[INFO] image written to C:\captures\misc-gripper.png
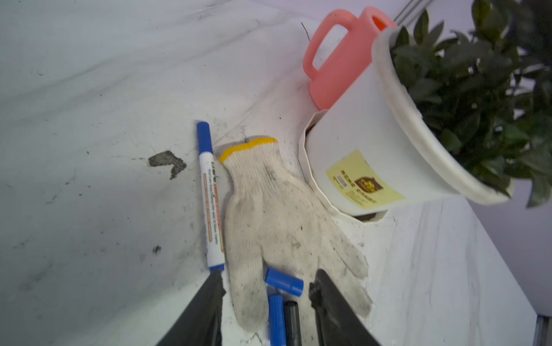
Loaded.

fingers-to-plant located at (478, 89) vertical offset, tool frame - Up: 74 mm.
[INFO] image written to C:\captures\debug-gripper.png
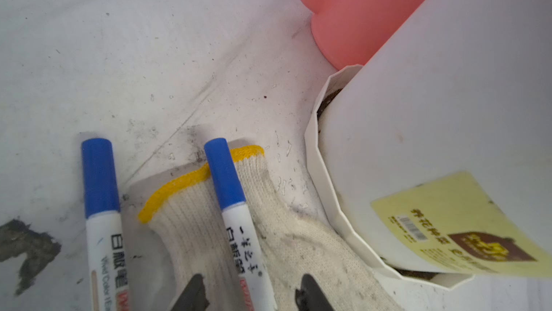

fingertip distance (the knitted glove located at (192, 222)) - 44 mm.
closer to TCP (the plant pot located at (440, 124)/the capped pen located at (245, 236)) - The capped pen.
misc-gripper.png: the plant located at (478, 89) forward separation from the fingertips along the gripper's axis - 75 mm.
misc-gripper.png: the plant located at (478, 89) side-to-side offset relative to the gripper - Right: 140 mm.
